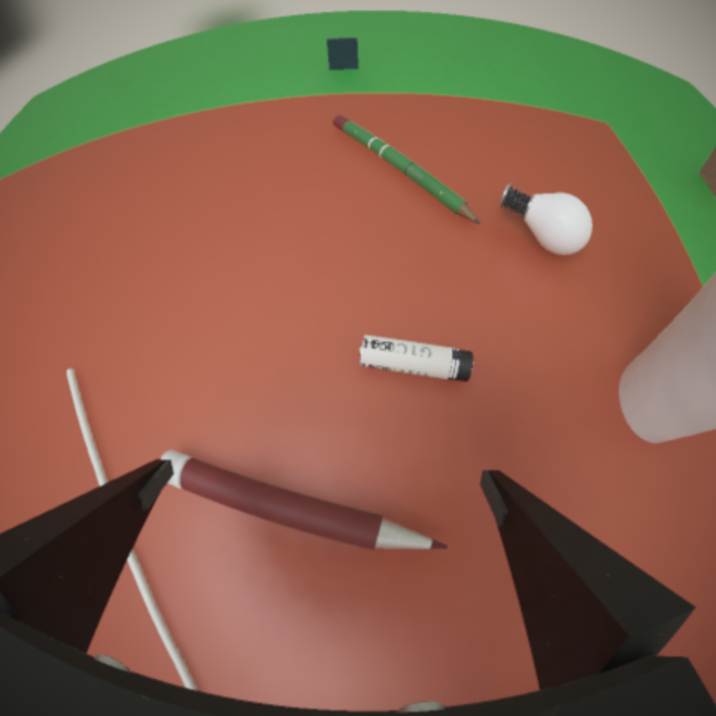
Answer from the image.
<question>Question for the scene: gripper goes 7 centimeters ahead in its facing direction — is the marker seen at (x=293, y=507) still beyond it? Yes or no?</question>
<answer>no</answer>
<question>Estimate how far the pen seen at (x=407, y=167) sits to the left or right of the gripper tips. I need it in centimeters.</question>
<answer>right by 4.1 centimeters</answer>
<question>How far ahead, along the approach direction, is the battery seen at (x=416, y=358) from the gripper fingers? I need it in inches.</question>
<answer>2.8 inches</answer>
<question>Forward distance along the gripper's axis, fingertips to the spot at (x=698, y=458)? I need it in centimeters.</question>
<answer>4.1 centimeters</answer>
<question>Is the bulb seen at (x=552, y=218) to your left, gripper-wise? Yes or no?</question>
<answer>no</answer>
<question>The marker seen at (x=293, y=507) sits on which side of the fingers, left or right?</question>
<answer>left</answer>
